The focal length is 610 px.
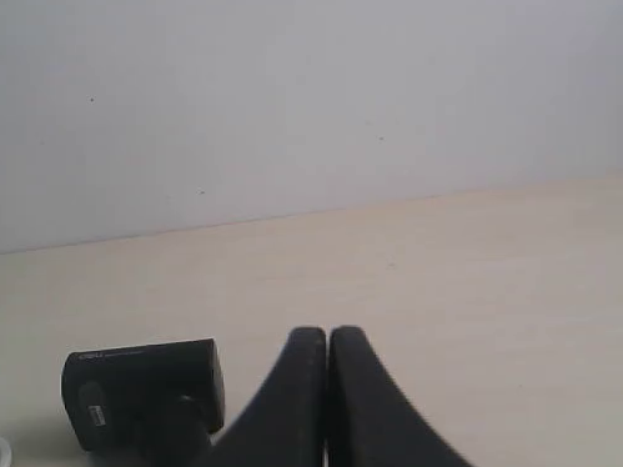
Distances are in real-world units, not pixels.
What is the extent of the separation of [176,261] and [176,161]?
10.5 centimetres

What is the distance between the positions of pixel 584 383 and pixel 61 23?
526mm

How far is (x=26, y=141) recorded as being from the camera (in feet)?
2.034

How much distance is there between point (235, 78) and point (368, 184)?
0.179 metres

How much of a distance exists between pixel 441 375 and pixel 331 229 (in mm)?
239

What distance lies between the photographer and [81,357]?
1.229 feet

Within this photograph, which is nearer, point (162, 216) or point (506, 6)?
point (506, 6)

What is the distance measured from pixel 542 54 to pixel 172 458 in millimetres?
492

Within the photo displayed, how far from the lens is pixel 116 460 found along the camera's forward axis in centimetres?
39.2

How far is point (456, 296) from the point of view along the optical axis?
496 millimetres

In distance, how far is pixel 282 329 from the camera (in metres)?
0.487

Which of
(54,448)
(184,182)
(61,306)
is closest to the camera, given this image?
(54,448)

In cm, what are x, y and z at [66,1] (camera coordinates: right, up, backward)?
(-22.3, 21.1, -55.9)

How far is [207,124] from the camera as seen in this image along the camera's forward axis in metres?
0.618

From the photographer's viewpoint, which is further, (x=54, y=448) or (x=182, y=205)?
(x=182, y=205)

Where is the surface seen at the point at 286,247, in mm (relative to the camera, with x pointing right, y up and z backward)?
(-24, -14, -605)

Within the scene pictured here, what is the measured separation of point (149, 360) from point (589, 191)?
1.547ft

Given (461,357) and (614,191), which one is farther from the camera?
(614,191)

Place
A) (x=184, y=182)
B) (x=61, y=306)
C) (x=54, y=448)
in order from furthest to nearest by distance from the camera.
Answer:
(x=184, y=182), (x=61, y=306), (x=54, y=448)

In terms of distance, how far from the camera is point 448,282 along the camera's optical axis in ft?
1.689

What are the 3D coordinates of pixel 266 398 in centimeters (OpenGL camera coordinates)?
(-0.6, -2.3, -8.9)

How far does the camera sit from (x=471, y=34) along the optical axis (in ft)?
1.910

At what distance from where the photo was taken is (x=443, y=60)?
0.595m
